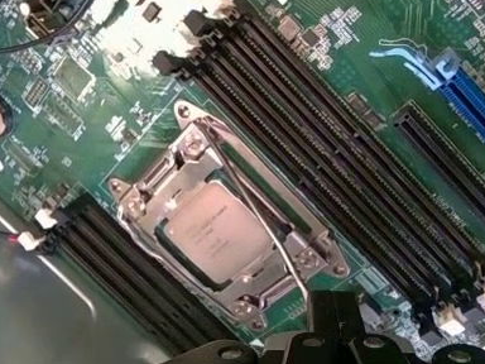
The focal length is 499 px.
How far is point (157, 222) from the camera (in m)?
0.228
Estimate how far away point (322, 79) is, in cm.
18.8
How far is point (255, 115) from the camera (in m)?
0.201
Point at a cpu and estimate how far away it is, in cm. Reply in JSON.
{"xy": [215, 231], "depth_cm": 22.0}
